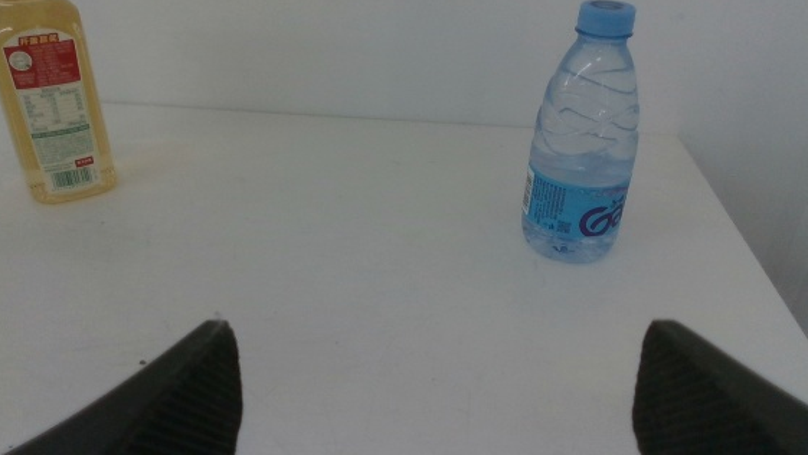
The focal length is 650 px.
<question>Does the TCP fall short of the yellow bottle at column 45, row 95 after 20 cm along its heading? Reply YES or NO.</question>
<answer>YES.</answer>
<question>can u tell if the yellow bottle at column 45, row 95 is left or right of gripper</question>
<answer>left</answer>
